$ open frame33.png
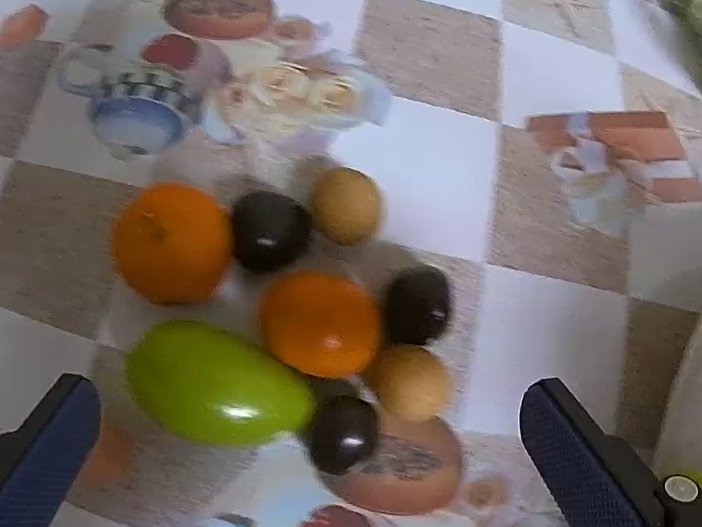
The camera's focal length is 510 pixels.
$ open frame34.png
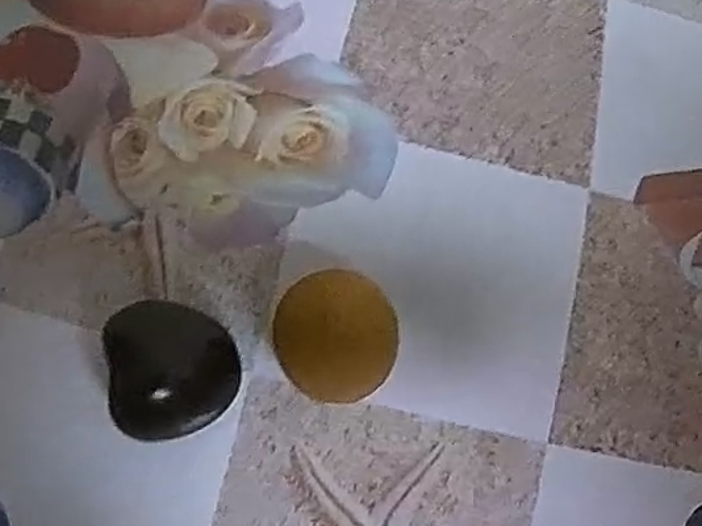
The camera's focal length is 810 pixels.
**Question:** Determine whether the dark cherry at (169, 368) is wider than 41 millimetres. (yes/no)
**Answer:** No.

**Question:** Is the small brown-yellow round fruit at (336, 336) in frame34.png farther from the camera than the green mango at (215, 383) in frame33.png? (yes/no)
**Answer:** Yes.

